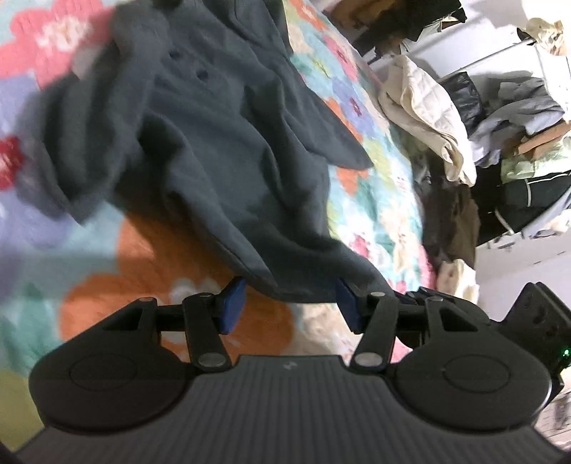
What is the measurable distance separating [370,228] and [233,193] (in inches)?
10.08

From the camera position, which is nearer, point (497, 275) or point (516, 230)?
point (516, 230)

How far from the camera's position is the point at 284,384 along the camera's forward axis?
0.052 metres

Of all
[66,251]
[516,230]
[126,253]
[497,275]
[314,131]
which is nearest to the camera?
[66,251]

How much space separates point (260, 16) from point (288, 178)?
255 millimetres

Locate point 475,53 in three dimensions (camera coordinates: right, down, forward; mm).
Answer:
(1054, -946, 992)

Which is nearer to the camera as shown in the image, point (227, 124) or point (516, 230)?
point (227, 124)

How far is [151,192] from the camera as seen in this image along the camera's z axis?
16.9 cm

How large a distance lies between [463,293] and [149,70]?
0.715 meters

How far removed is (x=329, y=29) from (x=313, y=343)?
83.6 cm

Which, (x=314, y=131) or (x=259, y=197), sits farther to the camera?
(x=314, y=131)

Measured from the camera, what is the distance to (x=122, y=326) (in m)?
0.072

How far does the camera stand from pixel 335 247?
19.5 cm

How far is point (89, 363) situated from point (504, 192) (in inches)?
69.08

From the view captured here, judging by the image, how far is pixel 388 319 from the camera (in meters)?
0.079

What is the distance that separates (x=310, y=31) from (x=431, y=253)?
61.7cm

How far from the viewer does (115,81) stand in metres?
0.123

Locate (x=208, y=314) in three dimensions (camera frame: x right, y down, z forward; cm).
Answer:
(-2.8, 3.2, 8.4)

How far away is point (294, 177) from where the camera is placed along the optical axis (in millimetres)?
257

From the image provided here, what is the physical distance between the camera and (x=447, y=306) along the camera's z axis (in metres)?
0.082

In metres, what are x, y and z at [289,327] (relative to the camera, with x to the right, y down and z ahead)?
(0.000, 0.094, 0.221)

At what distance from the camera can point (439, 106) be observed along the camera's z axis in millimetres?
660

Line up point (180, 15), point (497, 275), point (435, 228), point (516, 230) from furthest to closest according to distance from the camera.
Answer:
1. point (497, 275)
2. point (516, 230)
3. point (435, 228)
4. point (180, 15)
